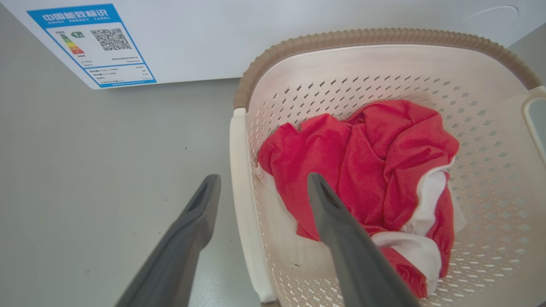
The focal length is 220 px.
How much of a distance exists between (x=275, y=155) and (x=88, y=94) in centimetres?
26.0

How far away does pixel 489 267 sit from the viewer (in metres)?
0.205

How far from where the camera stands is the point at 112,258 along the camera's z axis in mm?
235

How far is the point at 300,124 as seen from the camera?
27.4 centimetres

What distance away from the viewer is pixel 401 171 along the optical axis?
214 millimetres

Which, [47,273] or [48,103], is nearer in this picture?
[47,273]

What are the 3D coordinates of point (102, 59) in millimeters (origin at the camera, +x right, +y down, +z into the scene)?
(-176, -97, 213)

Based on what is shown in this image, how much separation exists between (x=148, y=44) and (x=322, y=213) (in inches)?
8.99

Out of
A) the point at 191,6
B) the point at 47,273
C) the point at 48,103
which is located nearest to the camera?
the point at 191,6

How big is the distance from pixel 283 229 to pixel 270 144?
10.2 centimetres

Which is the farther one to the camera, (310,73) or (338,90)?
(338,90)

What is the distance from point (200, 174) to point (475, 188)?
32.5 cm

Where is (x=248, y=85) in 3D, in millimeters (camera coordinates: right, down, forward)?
(-19, -51, 161)

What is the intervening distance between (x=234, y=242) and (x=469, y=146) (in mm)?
295

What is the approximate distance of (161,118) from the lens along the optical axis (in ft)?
0.908

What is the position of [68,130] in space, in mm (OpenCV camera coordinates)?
(-259, -29, 260)

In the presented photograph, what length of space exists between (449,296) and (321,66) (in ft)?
0.745

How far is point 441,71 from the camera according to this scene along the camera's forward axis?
221mm

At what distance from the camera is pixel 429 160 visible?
21.1 centimetres

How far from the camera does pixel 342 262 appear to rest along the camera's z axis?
0.064m

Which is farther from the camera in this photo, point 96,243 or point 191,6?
point 96,243

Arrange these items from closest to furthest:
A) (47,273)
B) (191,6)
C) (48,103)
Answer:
1. (191,6)
2. (47,273)
3. (48,103)

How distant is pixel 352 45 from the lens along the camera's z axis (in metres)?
0.177
